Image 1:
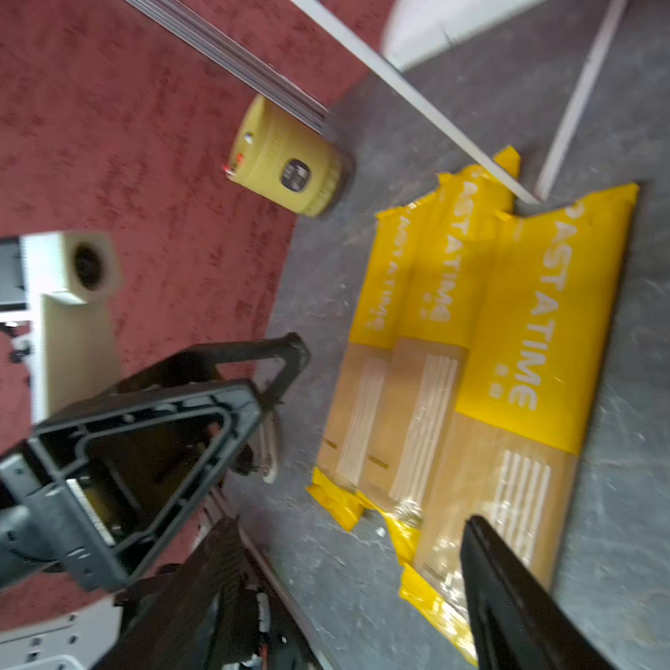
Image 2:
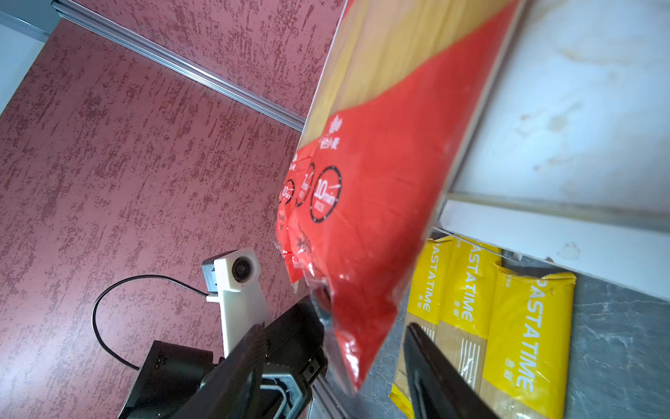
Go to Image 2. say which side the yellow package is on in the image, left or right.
right
